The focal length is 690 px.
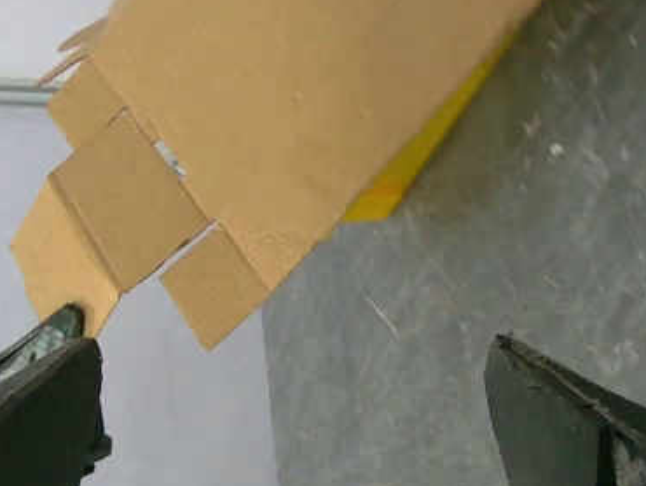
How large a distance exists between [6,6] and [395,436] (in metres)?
0.643

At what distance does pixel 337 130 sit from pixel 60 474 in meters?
0.192

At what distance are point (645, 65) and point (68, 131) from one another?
0.269 m

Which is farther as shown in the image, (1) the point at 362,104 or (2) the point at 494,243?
(2) the point at 494,243

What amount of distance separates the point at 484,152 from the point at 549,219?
0.070 m

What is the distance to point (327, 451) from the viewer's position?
66.0 centimetres

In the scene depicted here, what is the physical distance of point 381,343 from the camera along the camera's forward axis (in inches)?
21.28

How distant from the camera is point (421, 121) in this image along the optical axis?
0.890 ft

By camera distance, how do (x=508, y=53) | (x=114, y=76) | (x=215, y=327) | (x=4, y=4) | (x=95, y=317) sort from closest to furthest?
(x=215, y=327) → (x=95, y=317) → (x=114, y=76) → (x=508, y=53) → (x=4, y=4)

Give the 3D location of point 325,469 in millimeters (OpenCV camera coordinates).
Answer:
(3, 224, 666)

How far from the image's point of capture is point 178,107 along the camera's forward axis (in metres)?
0.322

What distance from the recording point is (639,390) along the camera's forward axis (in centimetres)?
29.2

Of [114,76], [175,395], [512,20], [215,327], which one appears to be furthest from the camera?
[175,395]

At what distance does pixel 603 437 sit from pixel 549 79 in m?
0.283

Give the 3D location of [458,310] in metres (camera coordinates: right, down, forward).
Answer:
(0.085, 0.043, 0.431)

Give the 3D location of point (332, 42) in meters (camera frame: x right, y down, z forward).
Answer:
(0.004, -0.084, 0.292)

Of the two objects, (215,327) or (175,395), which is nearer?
(215,327)

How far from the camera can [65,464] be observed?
126 millimetres

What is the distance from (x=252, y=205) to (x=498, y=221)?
160 millimetres

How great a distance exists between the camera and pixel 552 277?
345 mm

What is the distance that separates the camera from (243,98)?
0.307 meters

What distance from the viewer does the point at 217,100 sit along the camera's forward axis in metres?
0.313

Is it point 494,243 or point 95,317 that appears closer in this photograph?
point 95,317
